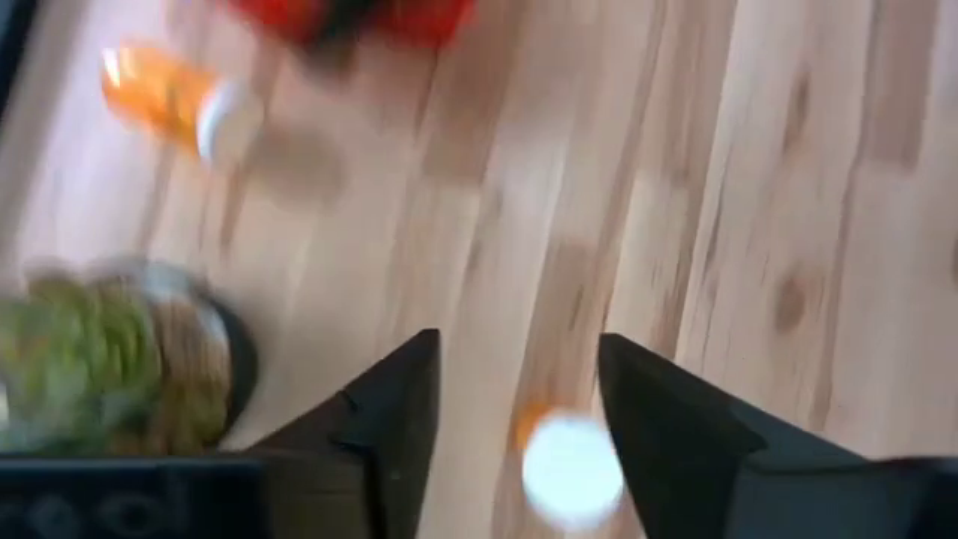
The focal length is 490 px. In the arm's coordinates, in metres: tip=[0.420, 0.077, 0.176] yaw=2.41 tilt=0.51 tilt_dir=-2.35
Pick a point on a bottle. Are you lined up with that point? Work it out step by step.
Bottle: pixel (195, 105)
Where the gripper would land: (492, 355)
Offset right in the image ~ -0.153 m
Offset up in the image ~ 0.124 m
Image right, in the arm's axes = (cos(yaw), sin(yaw)) = (cos(2.41), sin(2.41)) = (-0.744, 0.668)
Image up, in the arm's axes = (-sin(yaw), cos(yaw)) = (-0.668, -0.744)
Move = offset right * image right + offset up * image up = -0.153 * (-0.744, 0.668) + 0.124 * (-0.668, -0.744) = (0.031, -0.194) m
Goal = tip + move = (0.420, 0.077) + (0.031, -0.194) = (0.451, -0.117) m
Distance to move = sqrt(0.031**2 + (-0.194)**2) = 0.196 m
Lined up (within 0.02 m)? 0.196 >= 0.02, so no
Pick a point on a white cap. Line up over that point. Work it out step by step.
White cap: pixel (231, 120)
Where the gripper would land: (492, 355)
Offset right in the image ~ -0.141 m
Offset up in the image ~ 0.122 m
Image right, in the arm's axes = (cos(yaw), sin(yaw)) = (cos(2.41), sin(2.41)) = (-0.744, 0.668)
Image up, in the arm's axes = (-sin(yaw), cos(yaw)) = (-0.668, -0.744)
Move = offset right * image right + offset up * image up = -0.141 * (-0.744, 0.668) + 0.122 * (-0.668, -0.744) = (0.023, -0.185) m
Goal = tip + move = (0.420, 0.077) + (0.023, -0.185) = (0.443, -0.108) m
Distance to move = sqrt(0.023**2 + (-0.185)**2) = 0.186 m
Lined up already (within 0.02 m)? 0.186 >= 0.02, so no
